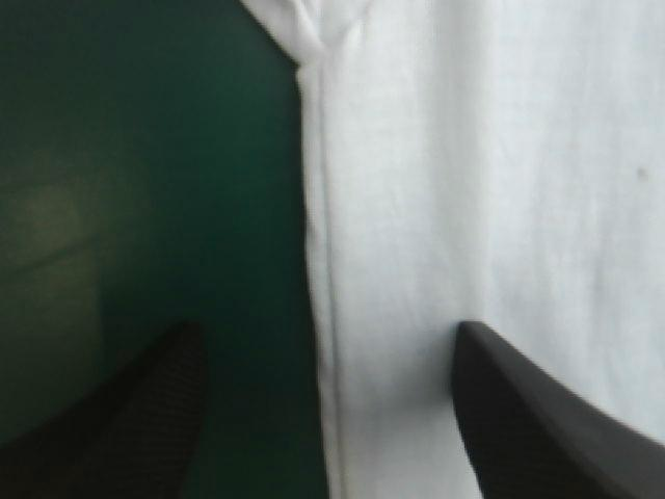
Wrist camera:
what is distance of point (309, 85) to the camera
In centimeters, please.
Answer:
11 centimeters.
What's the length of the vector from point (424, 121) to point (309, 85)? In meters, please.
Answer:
0.03 meters.
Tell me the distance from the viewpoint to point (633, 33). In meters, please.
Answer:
0.11 meters.
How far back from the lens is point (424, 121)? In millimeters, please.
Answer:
112 millimeters.
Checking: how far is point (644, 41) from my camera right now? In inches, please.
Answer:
4 inches.
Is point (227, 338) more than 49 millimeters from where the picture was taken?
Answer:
Yes.
